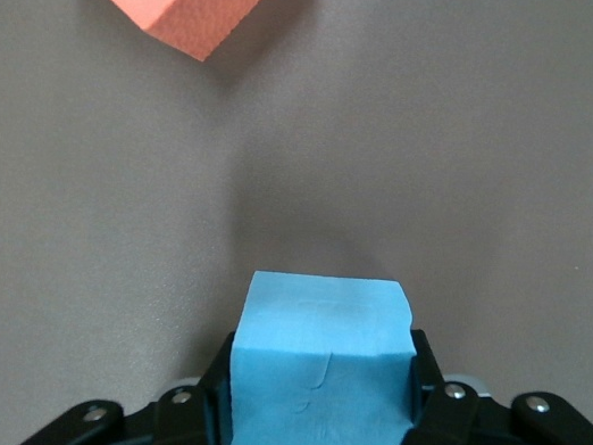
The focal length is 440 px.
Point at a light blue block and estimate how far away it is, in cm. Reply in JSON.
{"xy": [324, 352], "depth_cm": 12.9}
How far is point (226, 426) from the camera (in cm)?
12.6
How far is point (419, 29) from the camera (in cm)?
17.0
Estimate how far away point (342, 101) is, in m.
0.17
